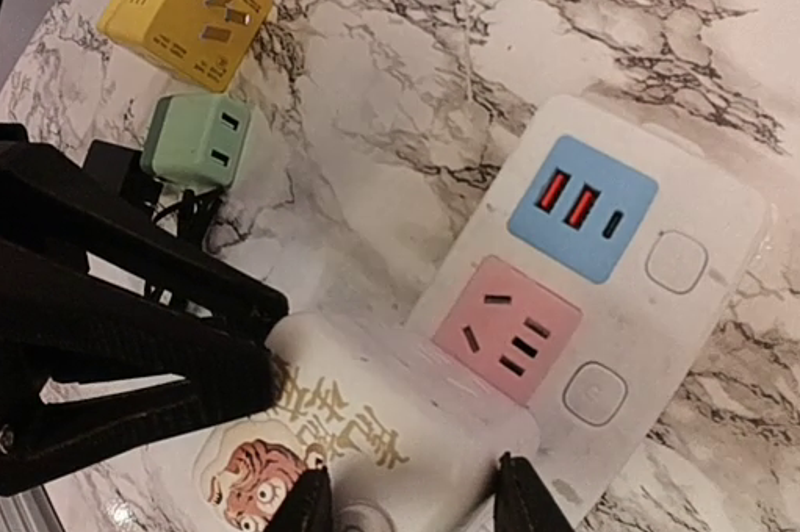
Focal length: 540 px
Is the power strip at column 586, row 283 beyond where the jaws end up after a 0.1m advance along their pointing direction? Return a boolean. false
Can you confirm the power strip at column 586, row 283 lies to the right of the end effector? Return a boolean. true
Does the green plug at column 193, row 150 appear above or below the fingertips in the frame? above
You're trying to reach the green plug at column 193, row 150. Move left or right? left
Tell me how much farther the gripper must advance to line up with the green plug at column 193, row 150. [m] 0.158
